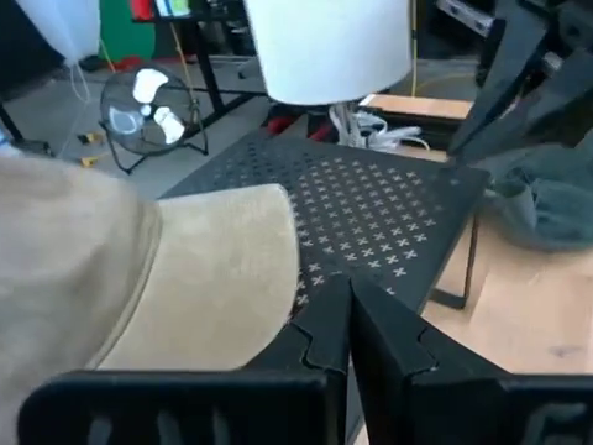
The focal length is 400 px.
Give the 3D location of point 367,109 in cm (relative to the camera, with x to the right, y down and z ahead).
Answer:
(12.7, -20.1, 71.0)

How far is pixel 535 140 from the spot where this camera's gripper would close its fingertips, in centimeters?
17.3

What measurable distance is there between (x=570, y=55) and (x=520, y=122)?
51 mm

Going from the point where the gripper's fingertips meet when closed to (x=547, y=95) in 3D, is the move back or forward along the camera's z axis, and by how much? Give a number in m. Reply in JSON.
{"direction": "forward", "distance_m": 0.095}

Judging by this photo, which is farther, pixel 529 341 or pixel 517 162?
pixel 517 162

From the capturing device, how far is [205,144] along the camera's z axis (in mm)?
2581

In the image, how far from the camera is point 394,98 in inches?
29.66

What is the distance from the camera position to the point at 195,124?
2.619 metres

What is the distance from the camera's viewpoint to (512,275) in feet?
1.289

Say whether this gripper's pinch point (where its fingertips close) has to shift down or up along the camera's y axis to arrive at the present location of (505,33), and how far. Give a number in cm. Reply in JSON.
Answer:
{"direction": "up", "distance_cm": 12.9}

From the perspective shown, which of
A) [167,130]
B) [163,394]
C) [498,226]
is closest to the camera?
[163,394]

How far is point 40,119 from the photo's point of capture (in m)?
3.358

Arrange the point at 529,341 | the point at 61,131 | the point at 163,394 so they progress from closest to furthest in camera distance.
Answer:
the point at 163,394 → the point at 529,341 → the point at 61,131

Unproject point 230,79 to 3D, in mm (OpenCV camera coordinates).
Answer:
(-540, -1171, 3313)

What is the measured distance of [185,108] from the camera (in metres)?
2.587

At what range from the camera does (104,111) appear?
8.010 ft

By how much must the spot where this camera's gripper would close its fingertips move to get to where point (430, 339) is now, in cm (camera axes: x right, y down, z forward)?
(0.9, 0.0, -4.1)

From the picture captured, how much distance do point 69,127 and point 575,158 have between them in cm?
341.6

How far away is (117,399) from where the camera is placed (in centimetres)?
3.5

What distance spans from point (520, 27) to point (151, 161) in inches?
103.35

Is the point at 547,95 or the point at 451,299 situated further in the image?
the point at 451,299

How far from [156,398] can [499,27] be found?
0.909 feet

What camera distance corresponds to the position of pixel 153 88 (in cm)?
241.1

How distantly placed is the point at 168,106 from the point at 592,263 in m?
2.457

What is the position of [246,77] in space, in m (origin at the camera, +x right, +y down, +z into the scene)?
(-0.405, -1.181, 3.280)

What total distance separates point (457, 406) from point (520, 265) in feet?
1.368
